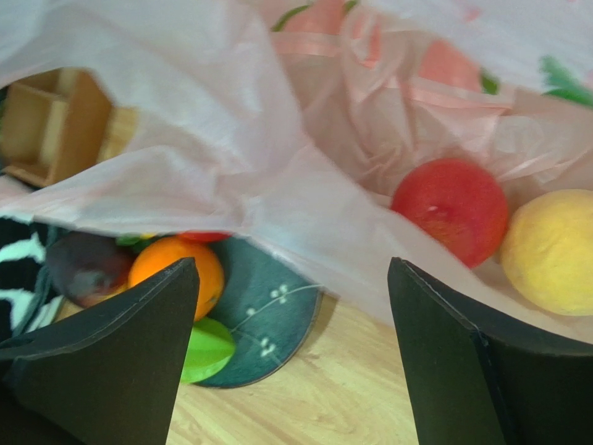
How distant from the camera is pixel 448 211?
0.820 feet

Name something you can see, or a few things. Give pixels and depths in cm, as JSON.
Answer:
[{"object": "red fruit", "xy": [451, 209], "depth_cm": 25.0}, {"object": "yellow-orange peach", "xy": [577, 250], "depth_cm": 22.4}]

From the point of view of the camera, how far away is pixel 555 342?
7.3 centimetres

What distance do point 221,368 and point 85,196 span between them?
22.4cm

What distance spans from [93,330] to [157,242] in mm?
258

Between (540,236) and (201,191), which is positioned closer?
(201,191)

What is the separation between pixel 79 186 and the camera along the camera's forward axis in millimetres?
184

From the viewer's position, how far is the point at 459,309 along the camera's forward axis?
0.091 meters

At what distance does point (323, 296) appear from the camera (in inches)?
13.08

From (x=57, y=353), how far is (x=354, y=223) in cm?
16.8

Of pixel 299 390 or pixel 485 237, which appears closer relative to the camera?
pixel 485 237

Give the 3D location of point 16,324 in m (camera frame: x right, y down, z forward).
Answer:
(-0.296, 0.108, 0.415)

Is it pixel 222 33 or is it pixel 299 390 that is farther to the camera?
pixel 299 390

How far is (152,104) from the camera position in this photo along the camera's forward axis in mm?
192

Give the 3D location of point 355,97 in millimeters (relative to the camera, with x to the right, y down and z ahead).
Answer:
(51, -108, 343)

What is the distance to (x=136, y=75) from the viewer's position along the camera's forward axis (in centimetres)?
18.4

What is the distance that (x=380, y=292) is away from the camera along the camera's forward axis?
21.7cm

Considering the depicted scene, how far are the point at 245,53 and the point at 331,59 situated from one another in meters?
0.171
